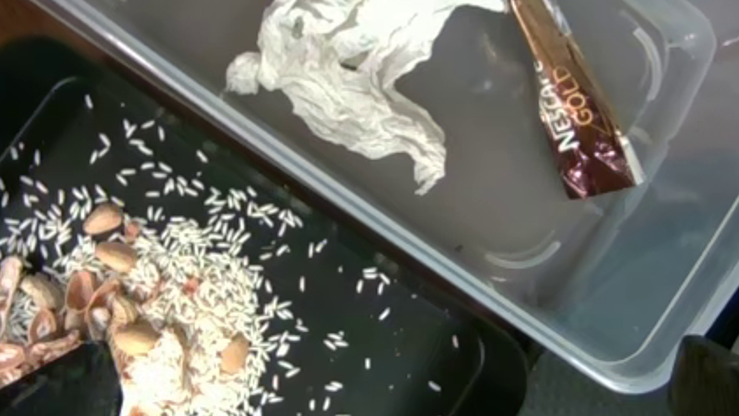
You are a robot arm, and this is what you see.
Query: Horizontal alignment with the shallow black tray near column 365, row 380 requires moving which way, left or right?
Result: left
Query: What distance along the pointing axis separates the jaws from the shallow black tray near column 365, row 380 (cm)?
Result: around 13.4 centimeters
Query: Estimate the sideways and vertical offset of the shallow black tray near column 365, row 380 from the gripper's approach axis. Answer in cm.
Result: left: 1.6 centimeters, then down: 14.3 centimeters
